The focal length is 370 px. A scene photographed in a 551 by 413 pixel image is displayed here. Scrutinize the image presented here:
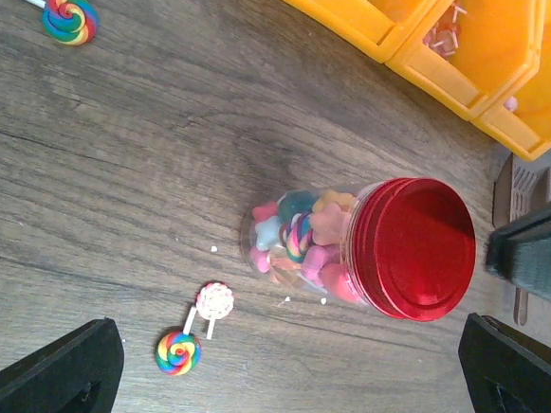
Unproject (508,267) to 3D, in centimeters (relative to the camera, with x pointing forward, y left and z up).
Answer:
(11.7, -7.6, -2.0)

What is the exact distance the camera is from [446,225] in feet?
0.55

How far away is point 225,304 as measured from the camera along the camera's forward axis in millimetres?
242

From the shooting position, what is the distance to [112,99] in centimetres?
21.4

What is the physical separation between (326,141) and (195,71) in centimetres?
11.2

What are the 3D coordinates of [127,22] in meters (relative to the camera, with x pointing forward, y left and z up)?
(0.219, 0.087, 0.109)

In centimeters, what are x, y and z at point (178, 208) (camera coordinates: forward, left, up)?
(23.2, 6.0, -0.1)

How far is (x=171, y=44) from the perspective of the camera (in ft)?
0.76

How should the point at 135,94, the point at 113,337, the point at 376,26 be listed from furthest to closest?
the point at 376,26 → the point at 135,94 → the point at 113,337

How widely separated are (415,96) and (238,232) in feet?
0.74

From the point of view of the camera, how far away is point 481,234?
40.3 cm

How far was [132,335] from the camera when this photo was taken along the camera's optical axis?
21.6cm

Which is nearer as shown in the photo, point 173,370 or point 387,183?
point 387,183

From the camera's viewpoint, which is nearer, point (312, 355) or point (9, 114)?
point (9, 114)

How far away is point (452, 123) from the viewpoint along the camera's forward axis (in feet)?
1.25

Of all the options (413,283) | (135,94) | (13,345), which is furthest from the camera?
(135,94)

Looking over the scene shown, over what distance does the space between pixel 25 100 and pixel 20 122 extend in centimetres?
1.2

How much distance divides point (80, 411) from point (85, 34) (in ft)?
0.63

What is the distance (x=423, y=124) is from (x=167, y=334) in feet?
0.96

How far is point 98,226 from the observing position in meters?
0.21

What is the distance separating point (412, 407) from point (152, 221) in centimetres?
28.9

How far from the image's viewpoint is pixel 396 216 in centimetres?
15.3

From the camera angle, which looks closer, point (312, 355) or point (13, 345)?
point (13, 345)
